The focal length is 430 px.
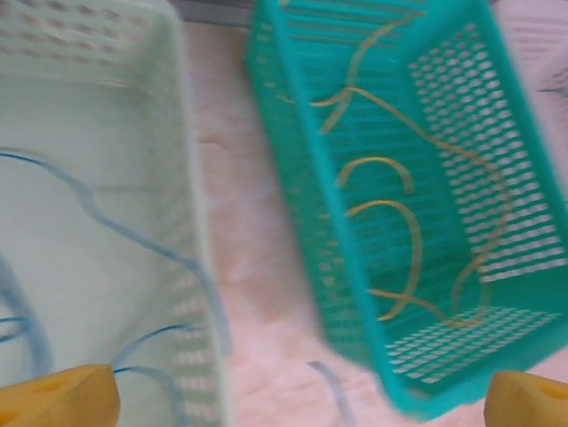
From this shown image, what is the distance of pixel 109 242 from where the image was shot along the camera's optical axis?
0.29m

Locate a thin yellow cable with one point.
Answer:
[418, 253]

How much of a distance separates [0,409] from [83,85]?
0.946 feet

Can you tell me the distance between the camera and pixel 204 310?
23.3 cm

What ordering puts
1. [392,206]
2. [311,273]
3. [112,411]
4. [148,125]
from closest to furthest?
[112,411] < [148,125] < [311,273] < [392,206]

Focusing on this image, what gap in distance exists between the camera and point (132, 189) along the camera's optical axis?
30.9 cm

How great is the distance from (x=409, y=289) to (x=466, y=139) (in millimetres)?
167

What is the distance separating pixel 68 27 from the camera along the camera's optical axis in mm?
274

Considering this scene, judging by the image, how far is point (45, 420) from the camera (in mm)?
70

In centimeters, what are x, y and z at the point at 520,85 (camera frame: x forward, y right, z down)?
(40.0, 22.2, -12.1)

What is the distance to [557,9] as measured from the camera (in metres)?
0.50

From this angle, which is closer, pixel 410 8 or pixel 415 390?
pixel 415 390

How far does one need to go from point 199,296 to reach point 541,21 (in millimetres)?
521

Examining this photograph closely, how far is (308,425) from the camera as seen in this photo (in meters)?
0.32

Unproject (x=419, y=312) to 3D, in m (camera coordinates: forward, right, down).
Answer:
(0.392, 0.126, 0.092)

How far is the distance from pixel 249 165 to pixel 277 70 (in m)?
0.08

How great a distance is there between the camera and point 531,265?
0.40 m

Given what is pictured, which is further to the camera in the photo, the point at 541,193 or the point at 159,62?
the point at 541,193
